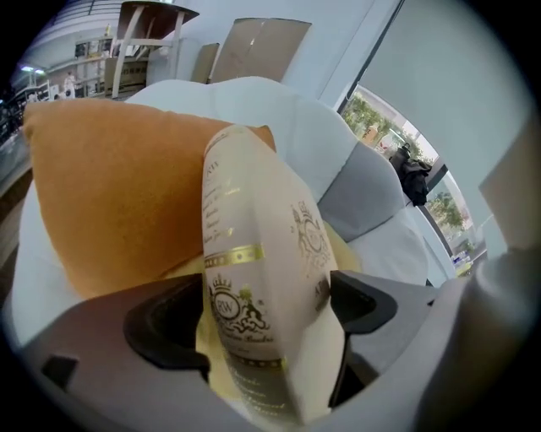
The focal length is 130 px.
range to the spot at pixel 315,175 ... 32.7 cm
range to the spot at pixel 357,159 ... 32.0 cm
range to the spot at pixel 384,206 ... 28.9 cm
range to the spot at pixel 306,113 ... 30.1 cm
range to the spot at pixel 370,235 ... 29.0 cm
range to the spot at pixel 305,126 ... 30.1 cm
